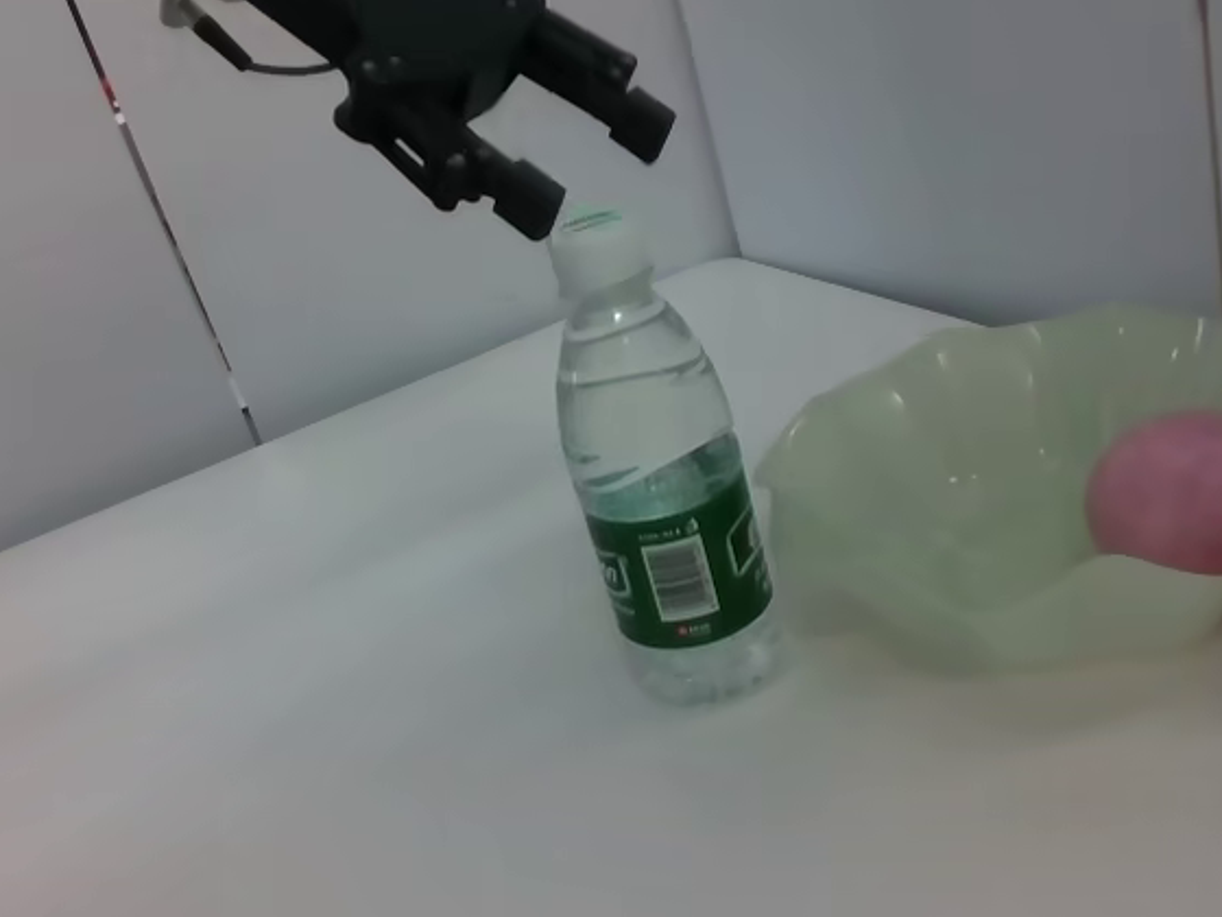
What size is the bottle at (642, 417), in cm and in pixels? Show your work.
True size ≈ 18.0 cm
Edge pixels: (589, 214), (717, 700)
Size in the image = √((717 − 589)² + (700 − 214)²) = 503 px
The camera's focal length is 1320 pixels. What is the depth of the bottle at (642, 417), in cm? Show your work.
Distance from the camera = focal length × true size ÷ size in the image = 1320 × 18.0 ÷ 503 = 47.2 cm
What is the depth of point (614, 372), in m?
0.435
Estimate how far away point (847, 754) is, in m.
0.441
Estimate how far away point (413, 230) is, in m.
0.881
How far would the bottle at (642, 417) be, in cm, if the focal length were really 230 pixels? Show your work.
Distance from the camera = focal length × true size ÷ size in the image = 230 × 18.0 ÷ 503 = 8.2 cm
